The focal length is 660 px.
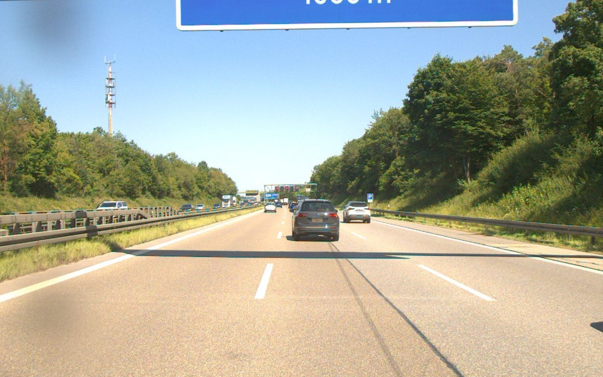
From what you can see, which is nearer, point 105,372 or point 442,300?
point 105,372

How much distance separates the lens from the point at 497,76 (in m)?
67.8

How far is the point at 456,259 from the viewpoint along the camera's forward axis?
18.2 metres

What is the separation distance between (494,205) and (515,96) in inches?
933

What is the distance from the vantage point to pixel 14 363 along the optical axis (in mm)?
6124

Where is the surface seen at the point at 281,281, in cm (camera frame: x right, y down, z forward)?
(-38, 174, 1282)

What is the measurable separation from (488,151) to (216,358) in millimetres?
63316

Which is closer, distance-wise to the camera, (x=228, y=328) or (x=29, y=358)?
(x=29, y=358)

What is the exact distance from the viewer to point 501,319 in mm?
8732

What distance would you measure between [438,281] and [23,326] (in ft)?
26.1

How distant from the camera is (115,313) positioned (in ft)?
29.1

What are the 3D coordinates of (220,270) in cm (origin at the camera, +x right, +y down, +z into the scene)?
(-181, 175, 1463)

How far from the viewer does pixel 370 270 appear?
49.2 feet

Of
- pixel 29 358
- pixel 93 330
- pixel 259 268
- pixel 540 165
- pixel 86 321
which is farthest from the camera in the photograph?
pixel 540 165

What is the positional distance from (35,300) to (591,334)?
7.84 m

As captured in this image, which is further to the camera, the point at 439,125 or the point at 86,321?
the point at 439,125

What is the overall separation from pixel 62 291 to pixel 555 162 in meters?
40.4

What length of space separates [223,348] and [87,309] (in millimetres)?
3219

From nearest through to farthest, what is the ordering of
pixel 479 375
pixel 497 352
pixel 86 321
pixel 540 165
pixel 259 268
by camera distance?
pixel 479 375
pixel 497 352
pixel 86 321
pixel 259 268
pixel 540 165

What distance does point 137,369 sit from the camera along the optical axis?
19.4 feet

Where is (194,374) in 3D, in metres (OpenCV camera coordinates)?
(-0.95, 1.58, 5.79)

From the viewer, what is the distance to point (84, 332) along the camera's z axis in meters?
7.52

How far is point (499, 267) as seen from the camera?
52.1ft
